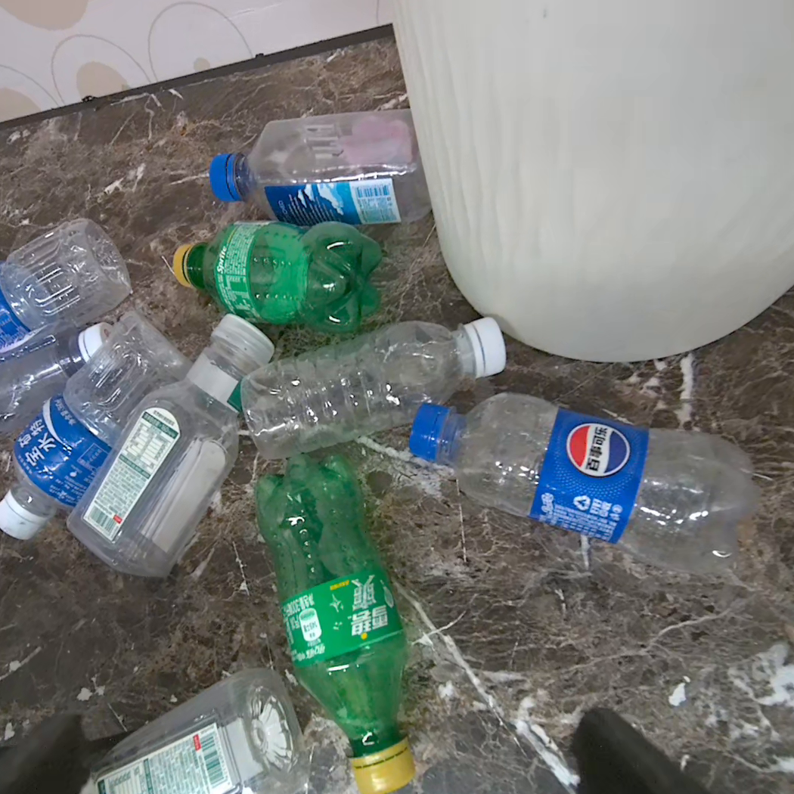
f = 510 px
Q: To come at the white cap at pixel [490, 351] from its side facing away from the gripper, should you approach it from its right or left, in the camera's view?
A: Right.
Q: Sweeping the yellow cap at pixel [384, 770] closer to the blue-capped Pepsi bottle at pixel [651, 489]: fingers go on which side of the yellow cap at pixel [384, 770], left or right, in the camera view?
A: Left.
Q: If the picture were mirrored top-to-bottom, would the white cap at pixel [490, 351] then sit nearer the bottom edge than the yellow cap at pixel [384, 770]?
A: Yes.
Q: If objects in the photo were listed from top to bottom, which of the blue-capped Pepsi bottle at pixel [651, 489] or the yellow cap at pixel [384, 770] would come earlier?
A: The blue-capped Pepsi bottle.
